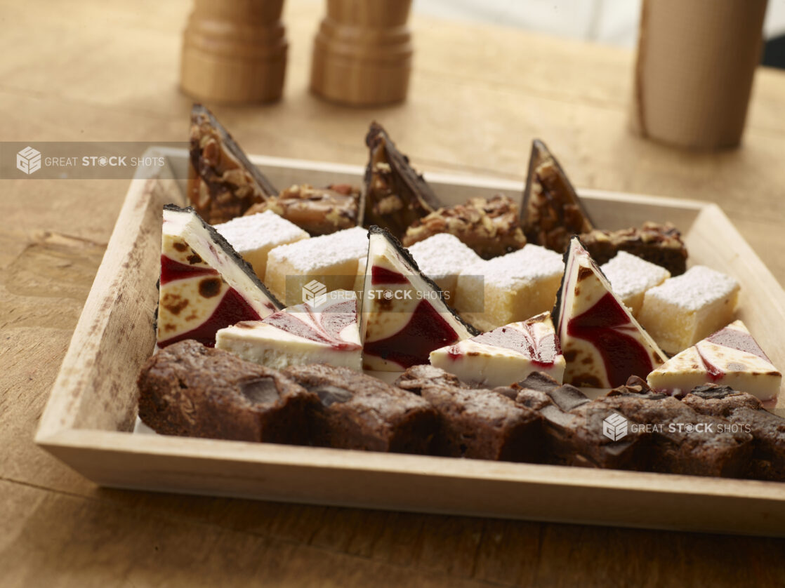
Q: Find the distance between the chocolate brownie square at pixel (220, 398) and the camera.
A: approximately 16.2 in
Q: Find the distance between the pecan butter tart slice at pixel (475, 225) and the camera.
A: approximately 21.5 in
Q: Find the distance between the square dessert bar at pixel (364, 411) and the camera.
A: approximately 16.3 in
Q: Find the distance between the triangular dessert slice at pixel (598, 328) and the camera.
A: approximately 19.0 in
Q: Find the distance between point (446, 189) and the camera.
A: approximately 23.3 in
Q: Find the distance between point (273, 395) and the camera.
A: approximately 16.3 in
